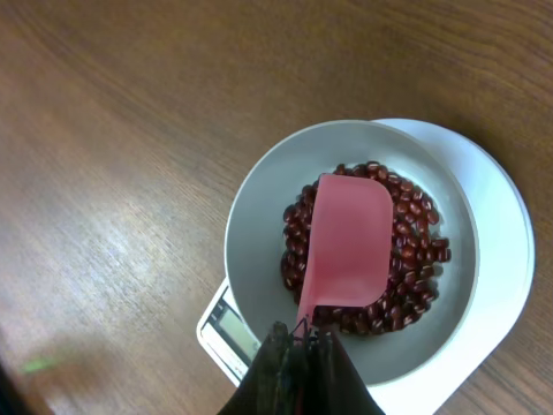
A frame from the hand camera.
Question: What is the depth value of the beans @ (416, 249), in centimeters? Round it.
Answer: 19

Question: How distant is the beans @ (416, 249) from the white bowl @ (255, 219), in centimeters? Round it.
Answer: 9

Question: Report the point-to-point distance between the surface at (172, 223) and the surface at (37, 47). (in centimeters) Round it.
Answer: 29

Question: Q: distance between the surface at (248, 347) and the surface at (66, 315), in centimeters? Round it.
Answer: 22

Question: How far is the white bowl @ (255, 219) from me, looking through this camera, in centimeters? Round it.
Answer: 21

